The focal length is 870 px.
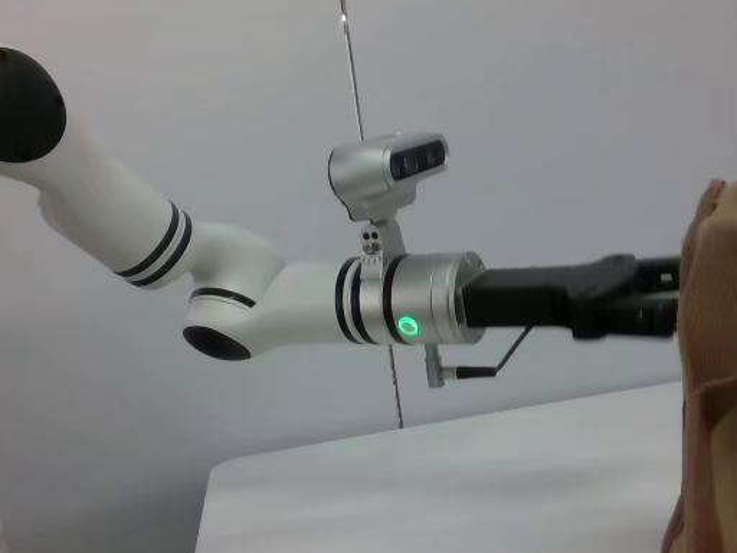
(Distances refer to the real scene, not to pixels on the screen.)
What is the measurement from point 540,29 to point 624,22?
85 mm

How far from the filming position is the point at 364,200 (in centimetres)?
55.9

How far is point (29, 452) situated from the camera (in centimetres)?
82.4

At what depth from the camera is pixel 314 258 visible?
0.845 m

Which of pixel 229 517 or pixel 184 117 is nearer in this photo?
pixel 229 517

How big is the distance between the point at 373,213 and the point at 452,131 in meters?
0.310

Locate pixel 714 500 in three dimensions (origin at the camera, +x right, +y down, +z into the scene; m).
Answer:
(0.145, 0.094, 0.361)

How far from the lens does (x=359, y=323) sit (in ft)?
1.954

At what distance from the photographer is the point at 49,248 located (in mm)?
814

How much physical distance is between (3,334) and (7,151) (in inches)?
14.27

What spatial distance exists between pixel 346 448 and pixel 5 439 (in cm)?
31.6

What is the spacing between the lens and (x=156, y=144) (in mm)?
818

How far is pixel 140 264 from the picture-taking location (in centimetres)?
59.1

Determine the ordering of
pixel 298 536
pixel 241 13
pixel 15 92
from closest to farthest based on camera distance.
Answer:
pixel 15 92 → pixel 298 536 → pixel 241 13

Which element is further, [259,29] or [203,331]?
[259,29]

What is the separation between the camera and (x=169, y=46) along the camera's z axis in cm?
81.3

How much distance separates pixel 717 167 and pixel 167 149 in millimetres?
546

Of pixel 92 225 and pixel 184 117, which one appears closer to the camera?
pixel 92 225

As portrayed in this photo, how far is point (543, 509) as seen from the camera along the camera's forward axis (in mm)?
614

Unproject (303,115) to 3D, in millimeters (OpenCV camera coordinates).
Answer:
(-62, -152, 832)

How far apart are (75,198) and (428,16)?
42.7 centimetres

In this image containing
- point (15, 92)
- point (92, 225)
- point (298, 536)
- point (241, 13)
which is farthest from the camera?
point (241, 13)

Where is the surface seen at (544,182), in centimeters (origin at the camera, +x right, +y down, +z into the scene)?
(17.6, -9.4, 86.8)
